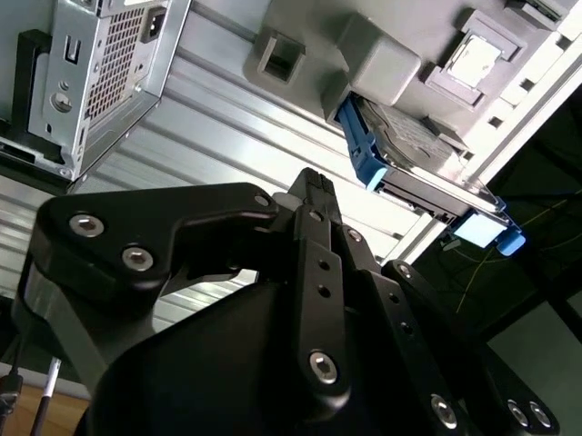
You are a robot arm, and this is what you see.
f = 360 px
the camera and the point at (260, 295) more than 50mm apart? Yes
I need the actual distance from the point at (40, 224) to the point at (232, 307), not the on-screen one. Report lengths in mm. 41mm
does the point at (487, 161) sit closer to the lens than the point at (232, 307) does No
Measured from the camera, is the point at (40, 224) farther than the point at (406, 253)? No
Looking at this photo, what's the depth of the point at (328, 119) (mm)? 302mm
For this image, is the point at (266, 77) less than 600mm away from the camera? Yes
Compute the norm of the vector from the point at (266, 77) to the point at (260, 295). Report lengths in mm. 239mm
